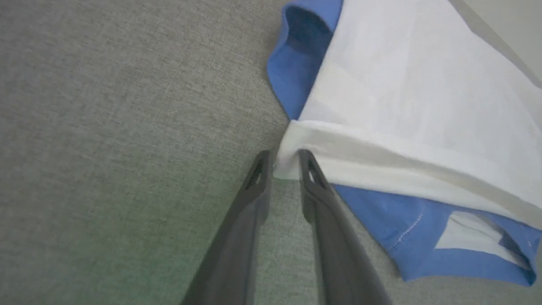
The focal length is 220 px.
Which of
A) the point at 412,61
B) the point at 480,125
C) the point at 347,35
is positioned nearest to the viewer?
the point at 347,35

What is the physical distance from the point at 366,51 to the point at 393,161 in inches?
3.38

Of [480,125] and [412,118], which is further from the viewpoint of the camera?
[480,125]

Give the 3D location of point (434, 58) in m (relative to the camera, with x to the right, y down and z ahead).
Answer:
(0.151, -0.087, 0.194)

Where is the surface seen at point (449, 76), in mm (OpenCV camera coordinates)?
(171, -73, 201)

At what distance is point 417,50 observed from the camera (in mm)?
187

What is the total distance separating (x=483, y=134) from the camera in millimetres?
207

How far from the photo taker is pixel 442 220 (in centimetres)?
16.6

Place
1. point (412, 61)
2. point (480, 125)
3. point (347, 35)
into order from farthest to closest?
1. point (480, 125)
2. point (412, 61)
3. point (347, 35)

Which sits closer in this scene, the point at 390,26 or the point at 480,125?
the point at 390,26

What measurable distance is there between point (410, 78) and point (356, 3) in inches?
2.97

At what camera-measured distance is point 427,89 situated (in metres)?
0.186

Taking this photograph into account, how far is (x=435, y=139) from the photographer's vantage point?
18.0 centimetres

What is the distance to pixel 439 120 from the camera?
186mm

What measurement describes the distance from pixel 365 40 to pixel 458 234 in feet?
0.603

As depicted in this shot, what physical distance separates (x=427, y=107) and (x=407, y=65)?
0.040 metres

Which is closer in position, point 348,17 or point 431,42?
point 348,17

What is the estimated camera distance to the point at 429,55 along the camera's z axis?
0.192m

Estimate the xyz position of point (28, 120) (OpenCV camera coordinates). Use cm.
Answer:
(-8.9, -1.2, 7.8)

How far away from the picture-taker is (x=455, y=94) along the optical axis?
0.660 feet

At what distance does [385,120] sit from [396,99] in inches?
0.91

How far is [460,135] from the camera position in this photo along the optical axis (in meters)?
0.194

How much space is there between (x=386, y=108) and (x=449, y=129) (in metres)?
0.077
